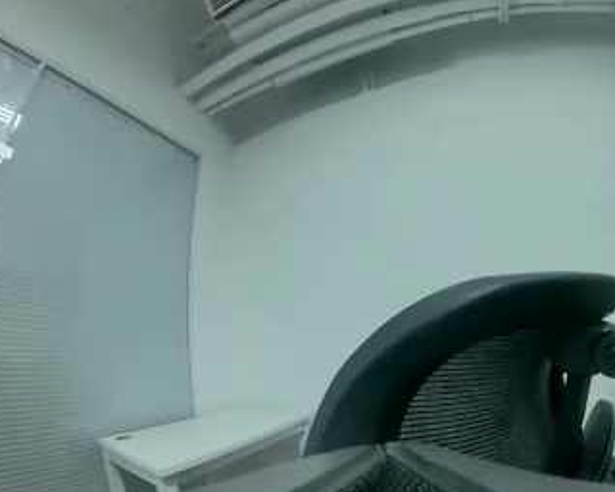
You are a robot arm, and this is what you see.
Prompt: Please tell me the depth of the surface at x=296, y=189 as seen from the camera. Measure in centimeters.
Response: About 185.3 centimeters from the camera.

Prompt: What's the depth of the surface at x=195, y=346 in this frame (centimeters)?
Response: 163.4 centimeters, roughly.

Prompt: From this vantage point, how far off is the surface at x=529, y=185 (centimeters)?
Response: The camera is 112.6 centimeters from the surface at x=529, y=185.

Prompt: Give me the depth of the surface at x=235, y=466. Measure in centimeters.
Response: Its depth is about 135.1 centimeters.

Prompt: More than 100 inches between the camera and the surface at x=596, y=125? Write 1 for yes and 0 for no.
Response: 0

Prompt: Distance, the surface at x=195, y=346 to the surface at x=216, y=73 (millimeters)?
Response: They're about 1675 millimeters apart.

